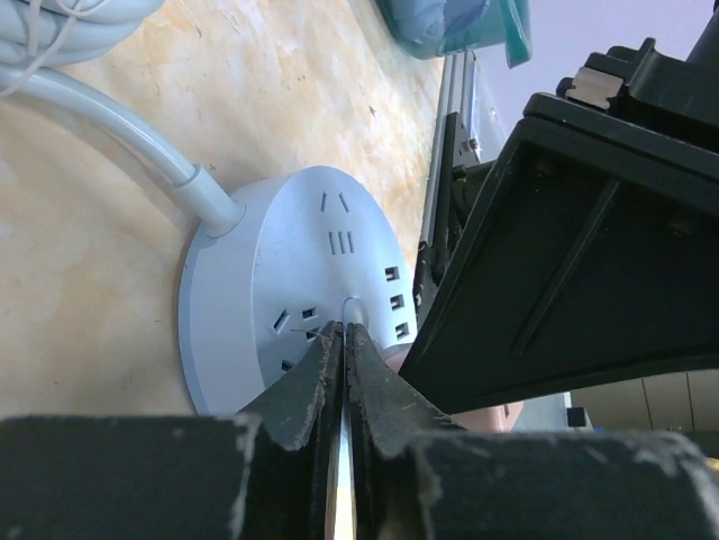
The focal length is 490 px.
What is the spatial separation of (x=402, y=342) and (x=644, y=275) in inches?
4.26

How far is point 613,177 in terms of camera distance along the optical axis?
9.8cm

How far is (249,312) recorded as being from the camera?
128 mm

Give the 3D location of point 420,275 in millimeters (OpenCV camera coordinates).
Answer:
(39, 3, 317)

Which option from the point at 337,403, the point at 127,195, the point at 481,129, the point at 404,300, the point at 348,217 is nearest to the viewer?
the point at 337,403

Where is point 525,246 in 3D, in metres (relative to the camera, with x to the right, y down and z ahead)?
(0.039, -0.005, 0.115)

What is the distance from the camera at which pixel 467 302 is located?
12.3 centimetres

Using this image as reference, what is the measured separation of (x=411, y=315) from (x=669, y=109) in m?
0.131

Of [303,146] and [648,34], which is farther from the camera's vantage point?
[648,34]

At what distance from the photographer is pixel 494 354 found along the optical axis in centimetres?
12.1

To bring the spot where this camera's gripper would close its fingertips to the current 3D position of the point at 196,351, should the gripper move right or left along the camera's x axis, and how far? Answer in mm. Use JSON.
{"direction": "left", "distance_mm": 40}

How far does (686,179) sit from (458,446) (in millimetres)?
84

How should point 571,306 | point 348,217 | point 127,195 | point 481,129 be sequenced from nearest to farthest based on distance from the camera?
1. point 571,306
2. point 127,195
3. point 348,217
4. point 481,129

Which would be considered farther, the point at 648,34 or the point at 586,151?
the point at 648,34

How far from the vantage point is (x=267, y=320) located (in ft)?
0.435

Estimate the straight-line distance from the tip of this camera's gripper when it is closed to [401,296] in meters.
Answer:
0.062

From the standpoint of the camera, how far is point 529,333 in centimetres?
11.5

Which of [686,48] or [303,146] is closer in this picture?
[303,146]

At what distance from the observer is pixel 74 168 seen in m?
0.119

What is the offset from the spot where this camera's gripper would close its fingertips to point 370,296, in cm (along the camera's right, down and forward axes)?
(1.0, -0.9, 3.3)

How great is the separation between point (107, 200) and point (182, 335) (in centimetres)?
4.2

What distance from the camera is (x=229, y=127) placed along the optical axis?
6.92 inches

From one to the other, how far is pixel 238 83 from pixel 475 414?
145 millimetres

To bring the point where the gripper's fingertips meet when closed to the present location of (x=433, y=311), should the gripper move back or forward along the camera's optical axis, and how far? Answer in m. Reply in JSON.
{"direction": "back", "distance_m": 0.022}

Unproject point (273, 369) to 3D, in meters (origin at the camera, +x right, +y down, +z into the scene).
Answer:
(-0.023, 0.027, 0.130)

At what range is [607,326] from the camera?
0.109 metres

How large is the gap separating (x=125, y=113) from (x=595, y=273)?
0.120 m
